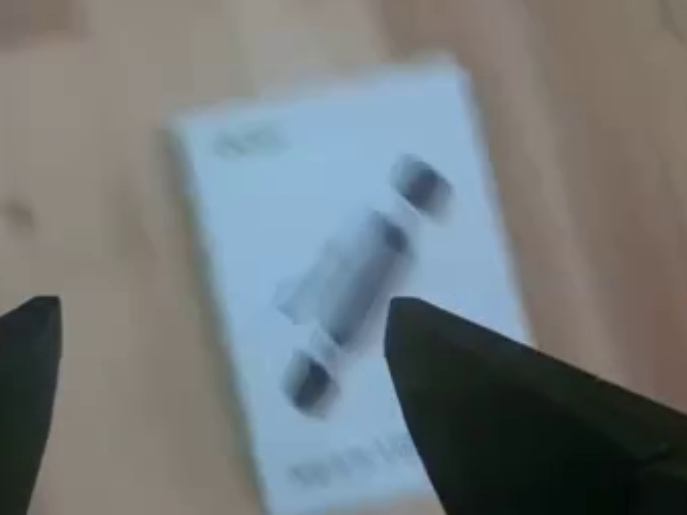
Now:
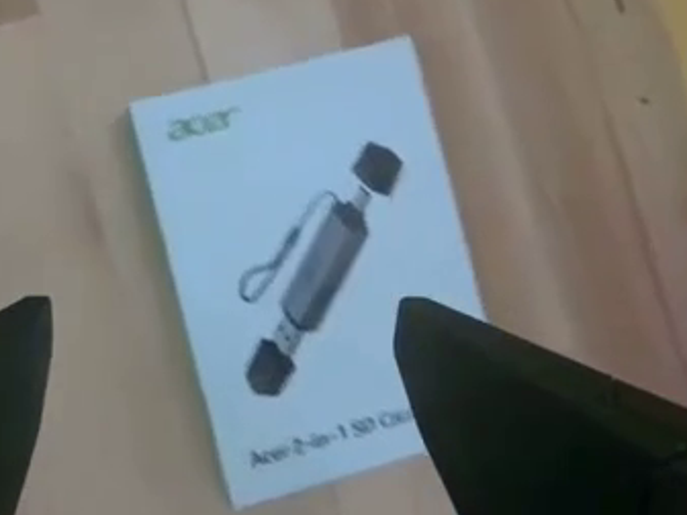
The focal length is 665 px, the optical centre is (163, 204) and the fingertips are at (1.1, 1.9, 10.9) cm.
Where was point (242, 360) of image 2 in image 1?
[280, 372]
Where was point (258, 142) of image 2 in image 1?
[302, 157]
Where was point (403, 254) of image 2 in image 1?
[445, 272]
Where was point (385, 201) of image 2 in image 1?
[423, 217]
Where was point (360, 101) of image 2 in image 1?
[400, 120]
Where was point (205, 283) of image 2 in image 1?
[248, 294]
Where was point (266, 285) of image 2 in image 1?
[303, 297]
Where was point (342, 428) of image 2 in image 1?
[381, 444]
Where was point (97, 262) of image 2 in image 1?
[139, 273]
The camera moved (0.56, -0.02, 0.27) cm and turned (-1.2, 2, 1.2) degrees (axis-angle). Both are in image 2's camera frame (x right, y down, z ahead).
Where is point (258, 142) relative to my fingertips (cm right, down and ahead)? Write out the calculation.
Same point in image 1: (302, 157)
Lens distortion: small
With the camera's turn undone = (302, 157) rotated by (1.2, -2, -1.2) degrees = (277, 141)
Parallax in x = 277 − 258 = 19 px
Pixels from centre = 277 − 163 = 114 px
Depth = (focal length × move right − pixels from centre × move ahead) ÷ parallax = (665 × 0.56 − 114 × 0.27) ÷ 19 = (372.4 − 30.78) ÷ 19 = 341.62 ÷ 19 = 18.0 cm
Right of the camera = (x − centre x) × depth ÷ focal length = (258 − 163) × 18.0 ÷ 665 = 2.6 cm
Down from the camera = (y − centre y) × depth ÷ focal length = (142 − 204) × 18.0 ÷ 665 = -1.7 cm
Offset = (right, down, depth) − fingertips = (2.6, -1.7, 18.0) − (1.1, 1.9, 10.9) = (1.5, -3.6, 7.1) cm
Between the fingers? no
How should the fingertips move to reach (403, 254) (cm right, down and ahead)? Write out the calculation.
Same point in image 1: (445, 272)
Lens distortion: small
With the camera's turn undone = (445, 272) rotated by (1.2, -2, -1.2) degrees = (419, 252)
Parallax in x = 419 − 403 = 16 px
Pixels from centre = 419 − 163 = 256 px
Depth = (focal length × move right − pixels from centre × move ahead) ÷ parallax = (665 × 0.56 − 256 × 0.27) ÷ 16 = (372.4 − 69.12) ÷ 16 = 303.28 ÷ 16 = 19.0 cm
Right of the camera = (x − centre x) × depth ÷ focal length = (403 − 163) × 19.0 ÷ 665 = 6.9 cm
Down from the camera = (y − centre y) × depth ÷ focal length = (254 − 204) × 19.0 ÷ 665 = 1.4 cm
Offset = (right, down, depth) − fingertips = (6.9, 1.4, 19.0) − (1.1, 1.9, 10.9) = (5.8, -0.5, 8.1) cm
Between the fingers? no
